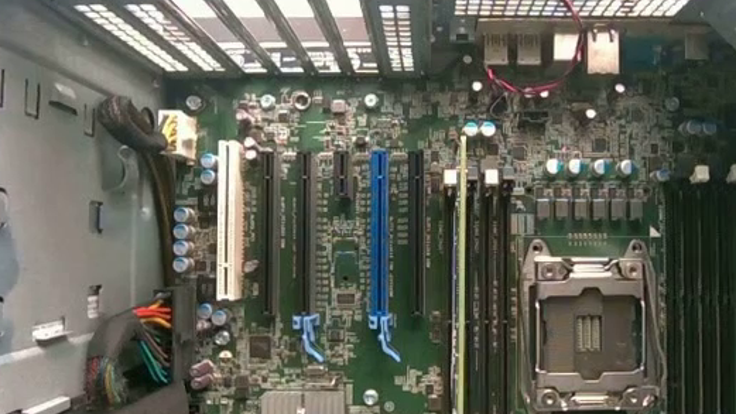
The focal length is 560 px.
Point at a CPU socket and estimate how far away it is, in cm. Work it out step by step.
Position in the image: (585, 334)
Edges: (591, 257), (591, 410)
Size in pixels = 410 − 257 = 153 px
Actual size ≈ 8.4 cm
Distance from the camera = focal length × actual size / size in pixels = 560 × 8.4 / 153 = 30.7 cm
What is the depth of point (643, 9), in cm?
27.1
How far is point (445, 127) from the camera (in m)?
0.314
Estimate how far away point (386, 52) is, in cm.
27.5
